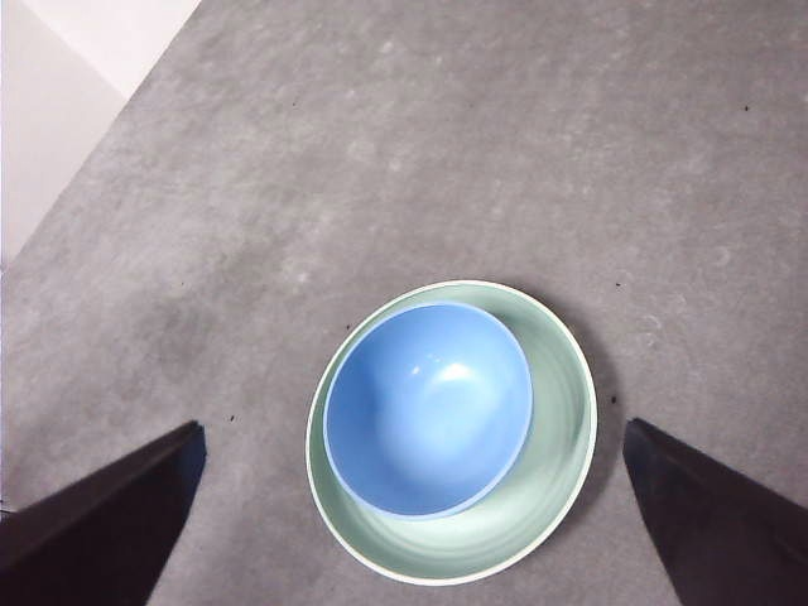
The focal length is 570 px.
The real-world width of the blue bowl at column 431, row 397 is close to 0.131 m.
Between the green plate at column 467, row 546 and the blue bowl at column 431, row 397, the one lying at greater depth is the blue bowl.
